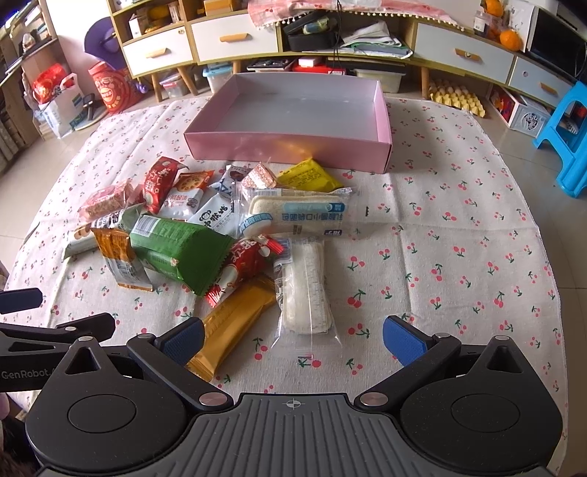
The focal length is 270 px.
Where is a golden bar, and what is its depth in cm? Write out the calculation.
Location: (234, 322)
Endpoints: (213, 310), (243, 336)
Span in pixels = √((243 - 213)² + (336 - 310)²) = 40 px
Physical span ≈ 3.2 cm
Depth = focal length × physical span / span in pixels = 270 × 3.2 / 40 = 21.6 cm
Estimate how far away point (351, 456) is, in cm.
3.9
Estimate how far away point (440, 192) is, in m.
0.287
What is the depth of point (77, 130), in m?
1.196
